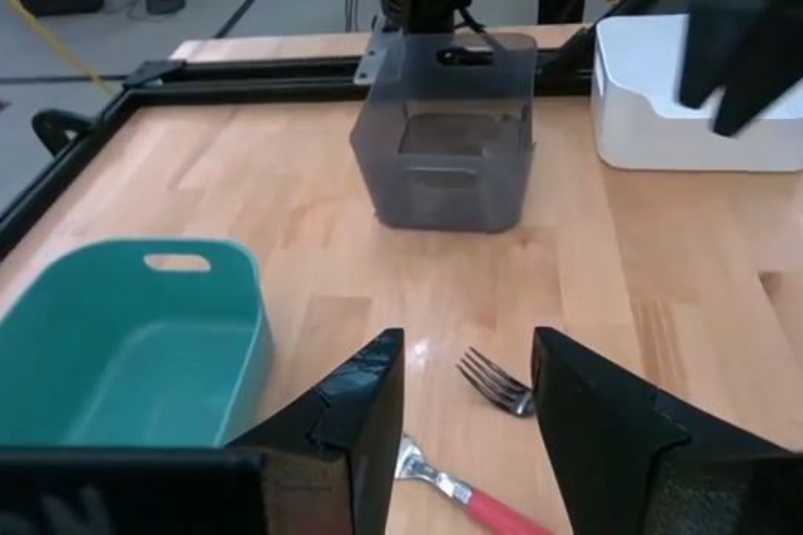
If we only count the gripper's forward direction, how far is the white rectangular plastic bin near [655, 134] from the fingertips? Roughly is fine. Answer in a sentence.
The gripper's remaining advance to be level with the white rectangular plastic bin near [655, 134] is 32 cm.
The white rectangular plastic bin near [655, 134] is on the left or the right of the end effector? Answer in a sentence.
To reach the white rectangular plastic bin near [655, 134], the hand has to go right.
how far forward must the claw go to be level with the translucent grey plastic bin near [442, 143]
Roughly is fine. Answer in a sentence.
The remaining forward travel before the fingers are even with the translucent grey plastic bin near [442, 143] is 41 cm.
